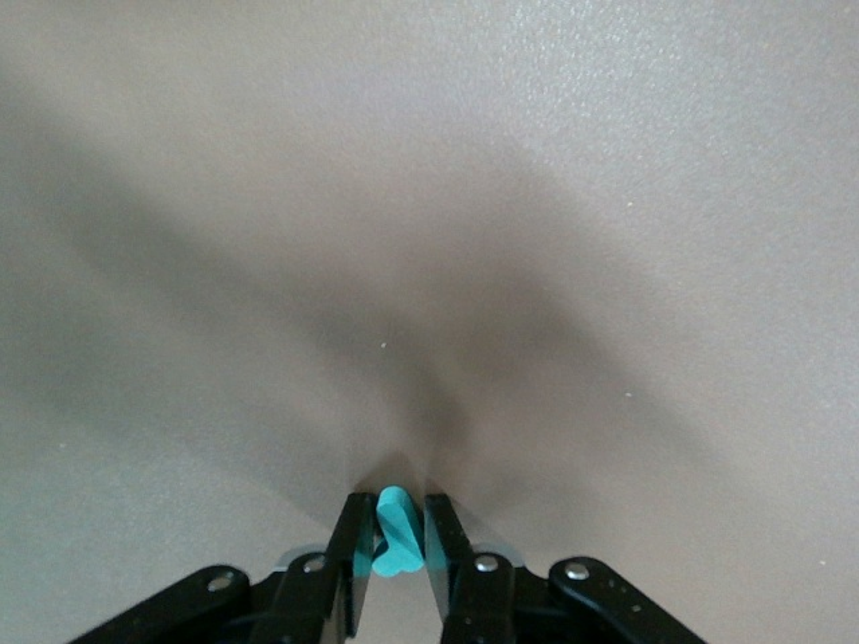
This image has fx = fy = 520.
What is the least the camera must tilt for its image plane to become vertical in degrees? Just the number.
72
